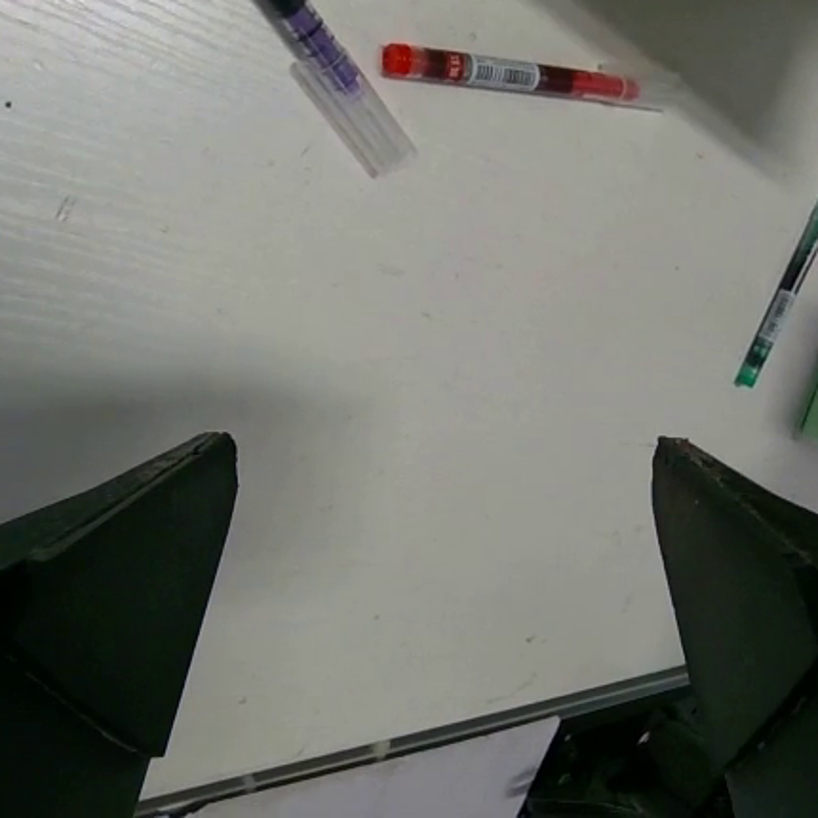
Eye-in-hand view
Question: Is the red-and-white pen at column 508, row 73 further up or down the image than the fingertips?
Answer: up

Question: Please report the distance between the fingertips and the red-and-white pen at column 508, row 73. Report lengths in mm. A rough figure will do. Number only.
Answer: 156

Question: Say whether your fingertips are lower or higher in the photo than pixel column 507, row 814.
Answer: higher

